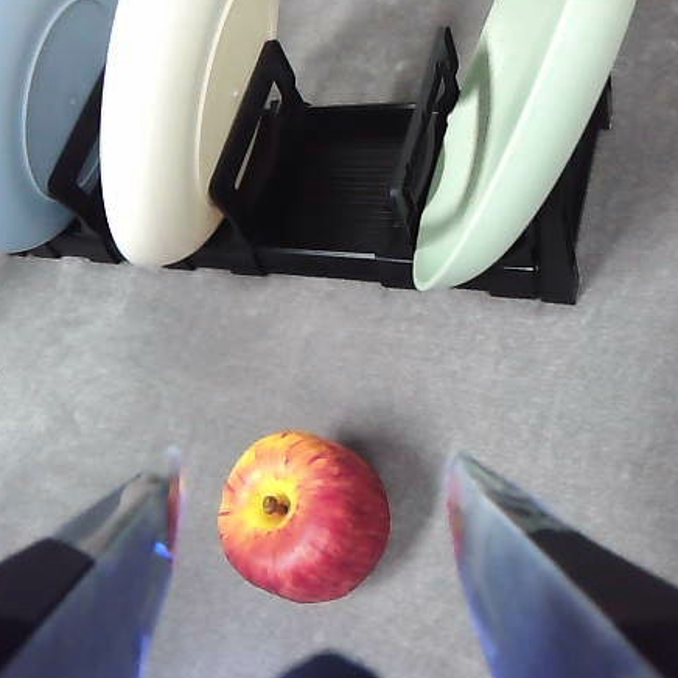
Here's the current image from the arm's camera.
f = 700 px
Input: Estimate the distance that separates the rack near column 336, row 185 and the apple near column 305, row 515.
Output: Somewhere around 0.220 m.
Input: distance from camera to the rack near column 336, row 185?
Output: I'd estimate 0.423 m.
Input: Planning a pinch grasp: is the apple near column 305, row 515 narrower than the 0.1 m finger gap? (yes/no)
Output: yes
